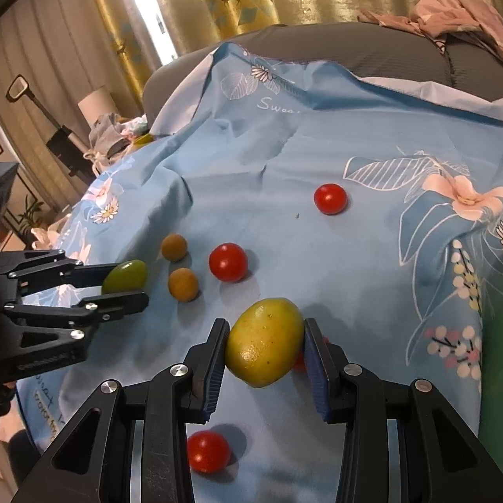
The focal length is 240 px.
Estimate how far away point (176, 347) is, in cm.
16.9
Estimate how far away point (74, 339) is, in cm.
9.4
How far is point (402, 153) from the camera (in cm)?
24.1
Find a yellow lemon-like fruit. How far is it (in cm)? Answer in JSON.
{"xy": [265, 343], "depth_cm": 9.7}
